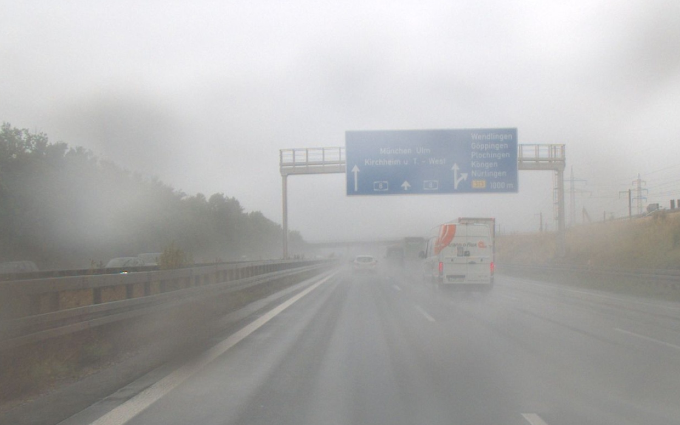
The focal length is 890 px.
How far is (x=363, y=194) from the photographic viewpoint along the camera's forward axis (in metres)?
66.9

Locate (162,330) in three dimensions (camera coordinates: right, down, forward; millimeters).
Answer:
(-3210, 2039, 16105)

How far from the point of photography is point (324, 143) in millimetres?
66841

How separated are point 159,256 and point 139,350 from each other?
6.65m

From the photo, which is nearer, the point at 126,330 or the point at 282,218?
the point at 126,330

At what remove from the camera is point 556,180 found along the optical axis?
65.7 meters

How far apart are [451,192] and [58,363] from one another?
5706 centimetres

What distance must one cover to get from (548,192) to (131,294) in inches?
2084

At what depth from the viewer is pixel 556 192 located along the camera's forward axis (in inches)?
2586

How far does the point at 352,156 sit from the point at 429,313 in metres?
12.7

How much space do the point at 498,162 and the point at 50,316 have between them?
190 ft

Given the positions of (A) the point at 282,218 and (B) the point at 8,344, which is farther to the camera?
(A) the point at 282,218

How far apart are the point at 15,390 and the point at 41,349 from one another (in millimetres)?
839

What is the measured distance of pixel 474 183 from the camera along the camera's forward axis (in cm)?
6668

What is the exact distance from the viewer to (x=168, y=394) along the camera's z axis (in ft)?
31.6

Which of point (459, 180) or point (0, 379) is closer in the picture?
point (0, 379)

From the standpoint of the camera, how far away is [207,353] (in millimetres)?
13382

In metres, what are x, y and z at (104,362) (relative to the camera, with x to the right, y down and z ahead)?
(-3.30, 2.01, 12.51)

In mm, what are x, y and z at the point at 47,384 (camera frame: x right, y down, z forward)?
(-3264, 1837, 9998)

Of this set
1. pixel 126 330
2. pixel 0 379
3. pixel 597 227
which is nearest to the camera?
pixel 0 379

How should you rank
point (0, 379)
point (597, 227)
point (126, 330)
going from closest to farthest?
point (0, 379), point (126, 330), point (597, 227)

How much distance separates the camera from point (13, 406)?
9157mm

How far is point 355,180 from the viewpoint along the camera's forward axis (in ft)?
220
